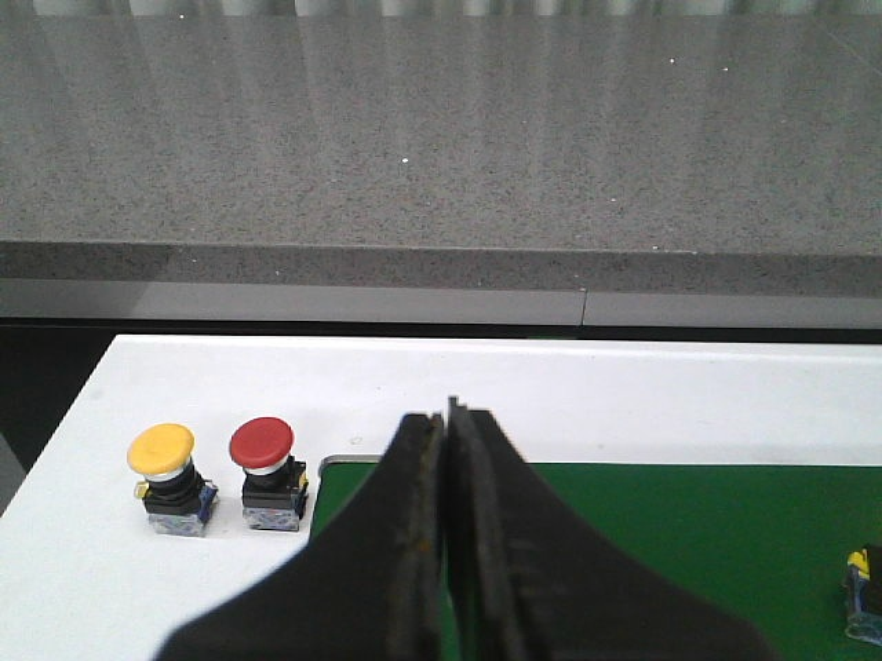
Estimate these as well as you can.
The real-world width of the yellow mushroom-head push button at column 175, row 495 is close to 40 millimeters.
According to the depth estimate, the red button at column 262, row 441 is 418 millimeters from the camera.
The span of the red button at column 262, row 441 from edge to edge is 38 millimeters.
